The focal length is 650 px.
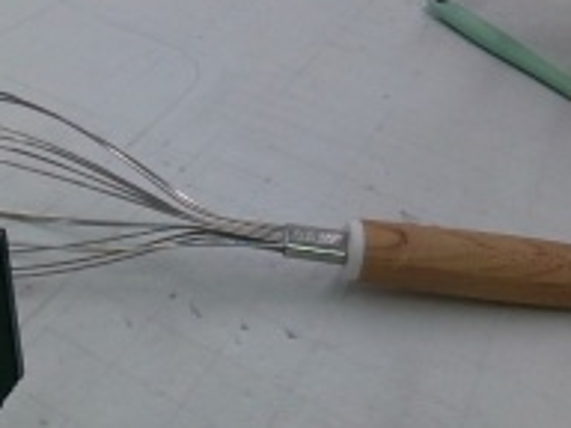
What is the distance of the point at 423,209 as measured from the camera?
253 millimetres

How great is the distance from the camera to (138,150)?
0.841ft

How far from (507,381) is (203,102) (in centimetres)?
16.8

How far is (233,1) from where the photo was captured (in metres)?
0.36

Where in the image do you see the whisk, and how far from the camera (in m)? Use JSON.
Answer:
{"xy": [227, 230], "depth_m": 0.215}

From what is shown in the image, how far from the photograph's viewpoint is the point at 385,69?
328 millimetres

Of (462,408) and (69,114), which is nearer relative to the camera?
(462,408)

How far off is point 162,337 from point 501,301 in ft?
0.38

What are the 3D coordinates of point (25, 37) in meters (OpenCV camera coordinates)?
(-0.125, -0.085, 0.306)

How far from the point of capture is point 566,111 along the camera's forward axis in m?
0.32

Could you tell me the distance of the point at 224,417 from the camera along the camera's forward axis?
0.18 meters

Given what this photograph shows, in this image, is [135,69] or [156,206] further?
[135,69]

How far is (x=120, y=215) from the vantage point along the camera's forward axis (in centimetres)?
22.9

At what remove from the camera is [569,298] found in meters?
0.22

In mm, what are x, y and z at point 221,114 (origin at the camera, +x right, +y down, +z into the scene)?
(-28, -43, 281)

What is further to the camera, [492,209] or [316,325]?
[492,209]

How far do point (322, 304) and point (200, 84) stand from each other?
5.21 inches

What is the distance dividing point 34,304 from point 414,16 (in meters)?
0.28
